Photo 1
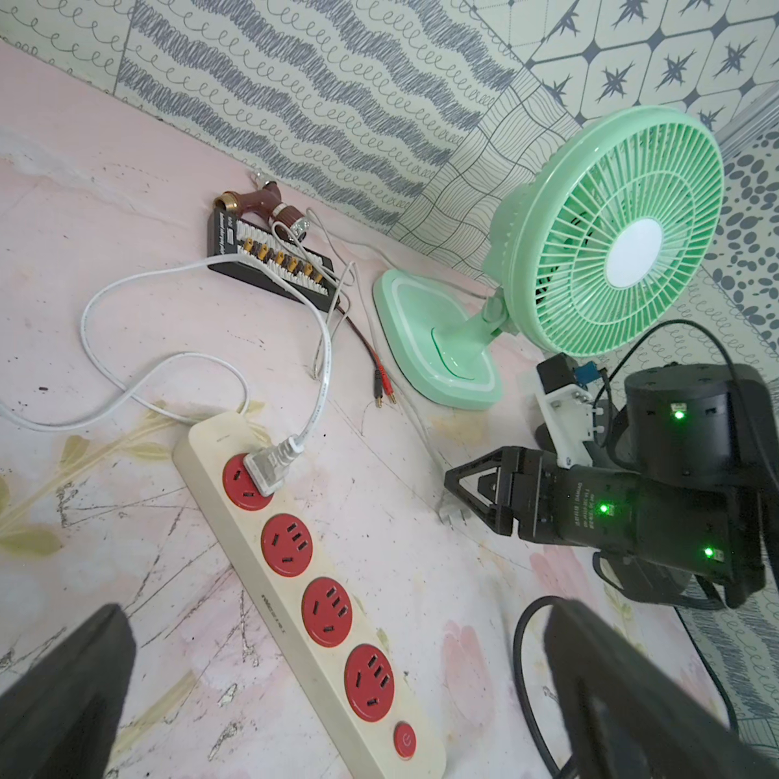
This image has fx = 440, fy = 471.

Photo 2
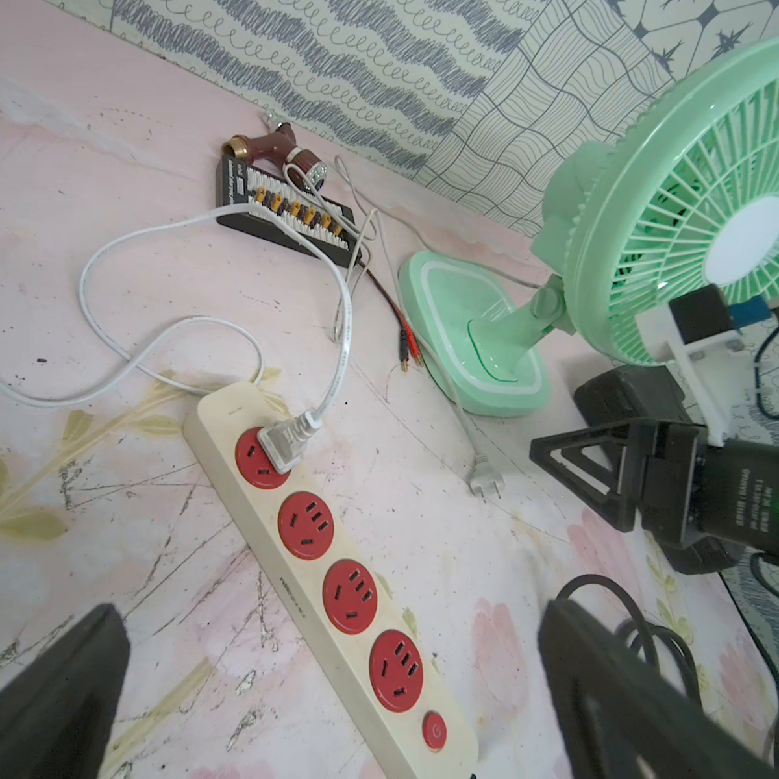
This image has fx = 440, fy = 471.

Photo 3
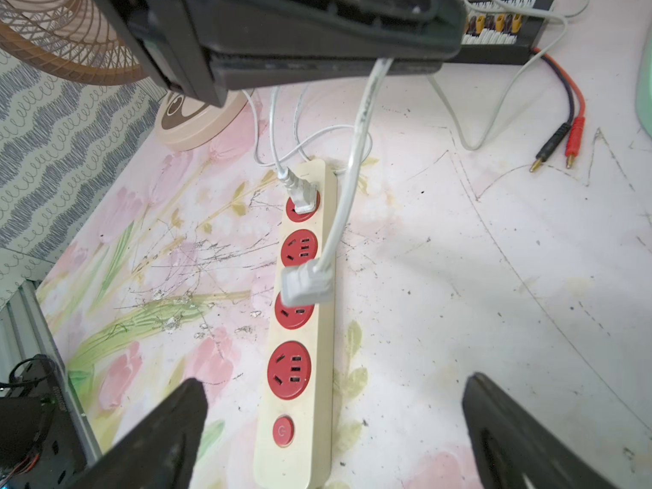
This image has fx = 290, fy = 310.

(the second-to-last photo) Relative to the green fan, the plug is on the left in the image.
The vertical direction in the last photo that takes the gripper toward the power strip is down.
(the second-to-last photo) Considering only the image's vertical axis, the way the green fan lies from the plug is up.
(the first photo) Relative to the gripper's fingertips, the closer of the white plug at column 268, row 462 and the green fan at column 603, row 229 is the white plug.
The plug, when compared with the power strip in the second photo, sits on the left.
